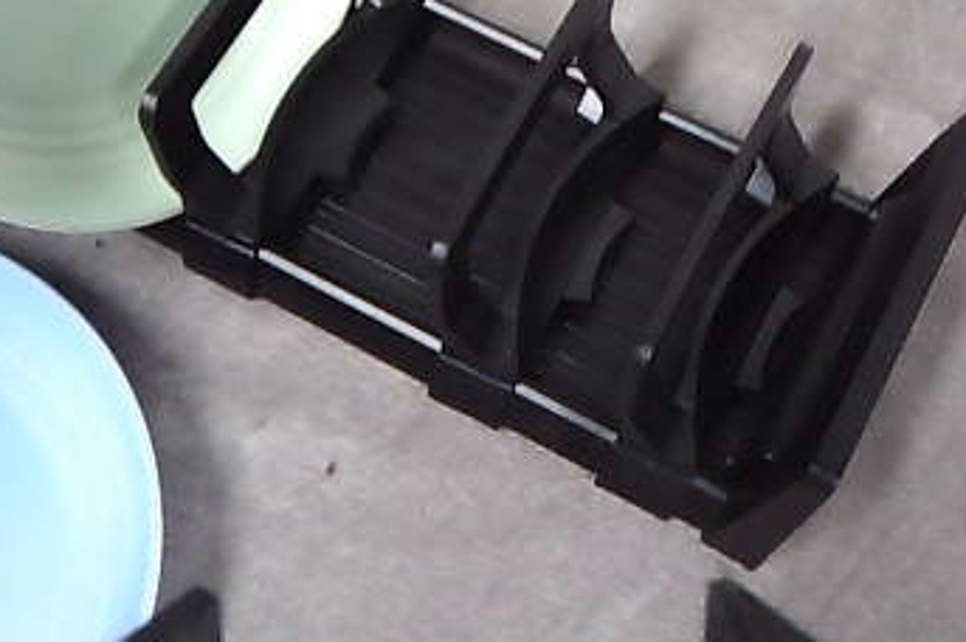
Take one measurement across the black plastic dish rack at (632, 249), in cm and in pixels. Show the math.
Actual size ≈ 18.2 cm
Edges: (199, 16), (900, 346)
Apparent size = √((900 - 199)² + (346 - 16)²) = 775 px
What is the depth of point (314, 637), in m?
0.34
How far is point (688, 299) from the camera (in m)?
0.30
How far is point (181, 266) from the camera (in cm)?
38.6
